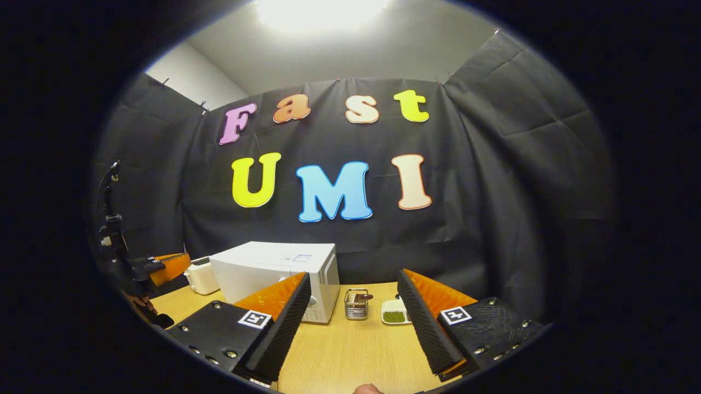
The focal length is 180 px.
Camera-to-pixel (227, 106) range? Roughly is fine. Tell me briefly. The camera sees pixel (227, 106) at a depth of 87 cm.
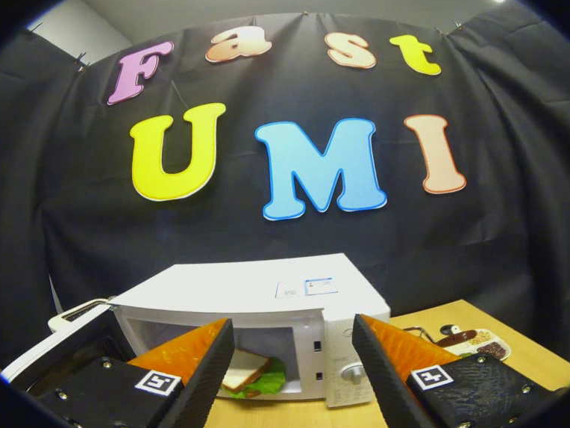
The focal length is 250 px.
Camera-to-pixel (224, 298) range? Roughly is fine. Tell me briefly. The camera sees pixel (224, 298) at a depth of 31 cm.
